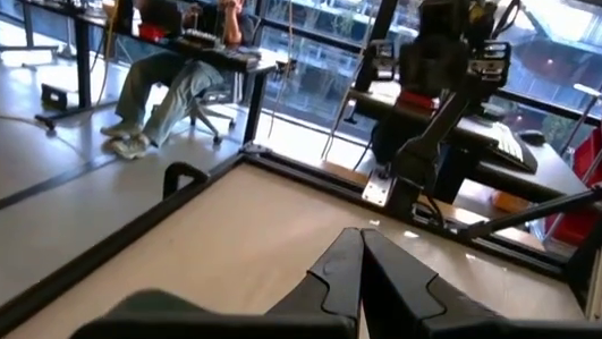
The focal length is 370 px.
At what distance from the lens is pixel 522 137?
1.392 m

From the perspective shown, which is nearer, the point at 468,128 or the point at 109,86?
the point at 468,128

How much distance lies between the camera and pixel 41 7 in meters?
2.262

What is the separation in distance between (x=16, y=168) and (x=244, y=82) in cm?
151.6

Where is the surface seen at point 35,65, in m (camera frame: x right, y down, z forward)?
(-2.424, -0.952, 3.460)

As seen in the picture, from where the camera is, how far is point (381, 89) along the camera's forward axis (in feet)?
3.934

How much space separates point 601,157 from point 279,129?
221.7cm

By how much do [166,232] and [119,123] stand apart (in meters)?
2.408

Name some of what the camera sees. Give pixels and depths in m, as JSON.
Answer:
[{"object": "person", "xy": [181, 76], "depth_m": 2.512}, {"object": "desk", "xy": [84, 10], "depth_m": 2.292}]

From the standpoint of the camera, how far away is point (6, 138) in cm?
230.3

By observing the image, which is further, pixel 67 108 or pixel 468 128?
pixel 67 108

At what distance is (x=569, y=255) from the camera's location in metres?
0.773

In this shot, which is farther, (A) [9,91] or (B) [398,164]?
(A) [9,91]

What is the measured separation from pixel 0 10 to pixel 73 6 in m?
2.100

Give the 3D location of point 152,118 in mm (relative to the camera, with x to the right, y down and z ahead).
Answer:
(-1002, -343, 2531)

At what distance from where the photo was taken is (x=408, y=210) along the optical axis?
750 millimetres

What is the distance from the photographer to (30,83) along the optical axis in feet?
10.126

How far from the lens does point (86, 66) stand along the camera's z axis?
2.709 meters
